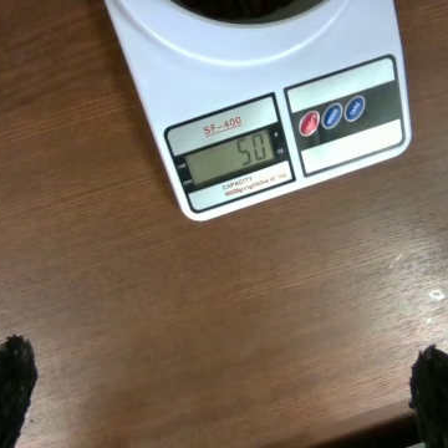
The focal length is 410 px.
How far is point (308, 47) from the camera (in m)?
0.227
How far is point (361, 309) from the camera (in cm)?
30.0
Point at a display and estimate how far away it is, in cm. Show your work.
Location: (243, 153)
Edges: (190, 172), (271, 143)
Size in pixels = sqrt((271 - 190)^2 + (172 - 143)^2) = 86 px
Physical size: about 5.2 cm
Distance = focal length * physical size / size in pixels = 410 * 5.2 / 86 = 24.8 cm
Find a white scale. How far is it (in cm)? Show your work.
Location: (273, 93)
Edges: (145, 113), (397, 30)
Size in pixels = sqrt((397 - 145)^2 + (113 - 30)^2) = 265 px
Physical size: about 15.2 cm
Distance = focal length * physical size / size in pixels = 410 * 15.2 / 265 = 23.5 cm
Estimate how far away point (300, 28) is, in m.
0.216
